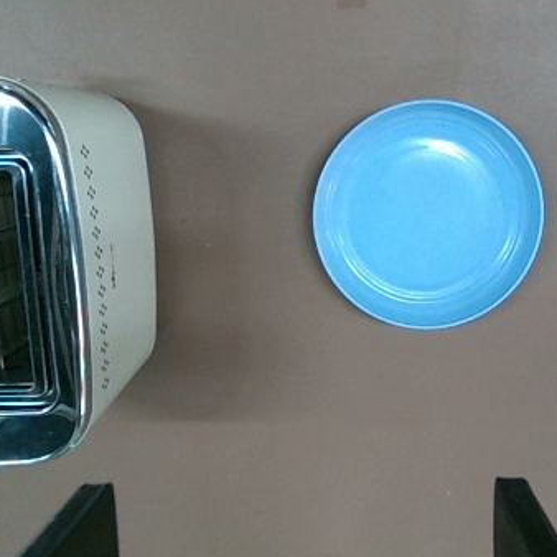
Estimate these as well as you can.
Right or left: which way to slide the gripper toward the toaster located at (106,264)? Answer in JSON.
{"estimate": "left"}
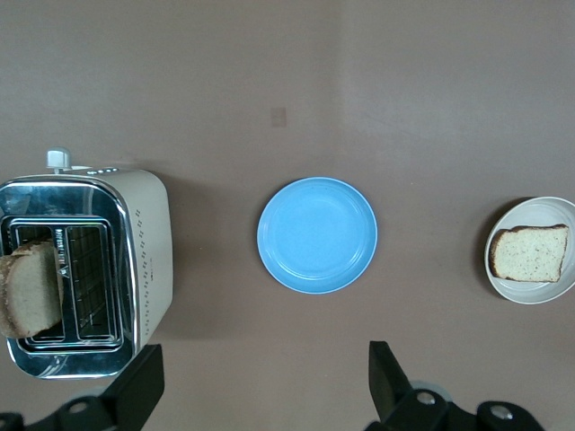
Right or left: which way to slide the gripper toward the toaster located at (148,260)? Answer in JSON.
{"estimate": "left"}
